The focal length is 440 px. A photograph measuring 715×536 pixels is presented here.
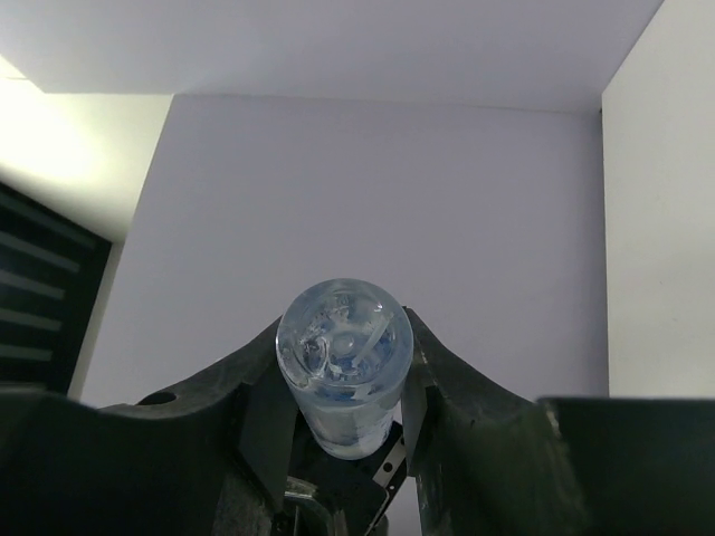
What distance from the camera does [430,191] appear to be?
0.824 metres

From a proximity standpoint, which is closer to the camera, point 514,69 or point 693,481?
point 693,481

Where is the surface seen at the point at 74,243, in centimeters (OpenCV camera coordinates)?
(-135.0, -9.5, 200.0)

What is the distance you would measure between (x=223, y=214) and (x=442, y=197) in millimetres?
410

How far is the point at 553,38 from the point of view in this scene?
0.677 meters

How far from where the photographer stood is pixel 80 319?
2.084 meters

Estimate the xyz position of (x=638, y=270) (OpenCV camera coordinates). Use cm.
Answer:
(37.9, 0.9, 60.7)

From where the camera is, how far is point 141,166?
52.33 inches

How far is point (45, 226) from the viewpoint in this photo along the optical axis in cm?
189.6

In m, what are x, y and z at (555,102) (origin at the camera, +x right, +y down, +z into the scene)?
(0.356, -0.307, 0.821)

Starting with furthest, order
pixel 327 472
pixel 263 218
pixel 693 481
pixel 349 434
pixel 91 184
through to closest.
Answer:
1. pixel 91 184
2. pixel 263 218
3. pixel 327 472
4. pixel 349 434
5. pixel 693 481

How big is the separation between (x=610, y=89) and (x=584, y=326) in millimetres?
413

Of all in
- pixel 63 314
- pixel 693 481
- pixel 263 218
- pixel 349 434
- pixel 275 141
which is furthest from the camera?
pixel 63 314

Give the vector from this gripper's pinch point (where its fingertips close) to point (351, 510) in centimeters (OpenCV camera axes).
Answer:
(-0.3, 12.3, 10.2)

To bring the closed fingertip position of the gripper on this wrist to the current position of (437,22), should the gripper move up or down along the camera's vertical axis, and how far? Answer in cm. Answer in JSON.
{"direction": "up", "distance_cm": 39.2}

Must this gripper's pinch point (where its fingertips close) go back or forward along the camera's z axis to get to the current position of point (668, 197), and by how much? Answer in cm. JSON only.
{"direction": "forward", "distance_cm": 40.1}

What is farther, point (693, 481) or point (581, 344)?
point (581, 344)

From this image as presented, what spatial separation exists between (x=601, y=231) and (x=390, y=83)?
472 millimetres

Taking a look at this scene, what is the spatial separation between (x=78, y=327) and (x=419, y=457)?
2444mm

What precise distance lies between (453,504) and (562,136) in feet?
3.014

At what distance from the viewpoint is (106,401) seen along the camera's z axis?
2.343 feet

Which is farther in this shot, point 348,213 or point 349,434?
point 348,213

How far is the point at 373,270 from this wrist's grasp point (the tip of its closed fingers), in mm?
629

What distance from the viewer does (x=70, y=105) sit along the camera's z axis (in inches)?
40.98

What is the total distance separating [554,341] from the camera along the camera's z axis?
2.397 ft

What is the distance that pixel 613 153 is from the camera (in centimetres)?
72.3

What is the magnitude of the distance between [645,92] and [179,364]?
838mm
